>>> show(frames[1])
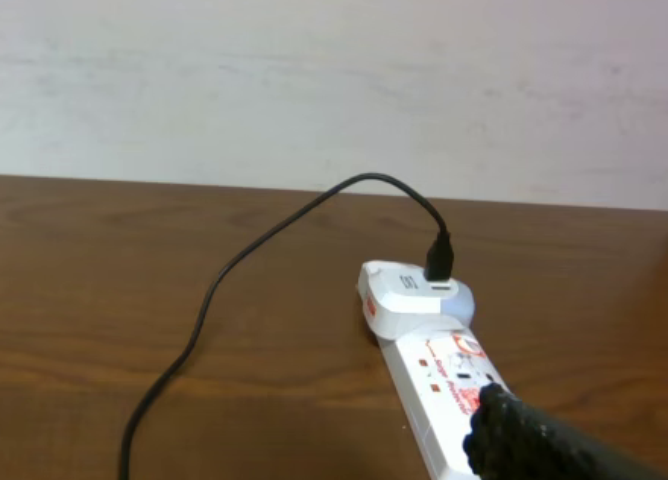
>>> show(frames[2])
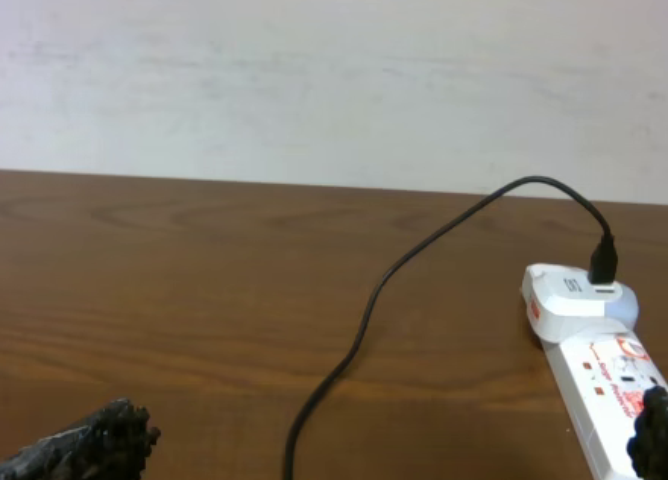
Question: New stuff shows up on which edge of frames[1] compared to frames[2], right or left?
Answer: right

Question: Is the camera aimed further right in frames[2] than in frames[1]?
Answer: no

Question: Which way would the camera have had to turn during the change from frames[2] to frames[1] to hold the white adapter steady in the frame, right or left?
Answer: left

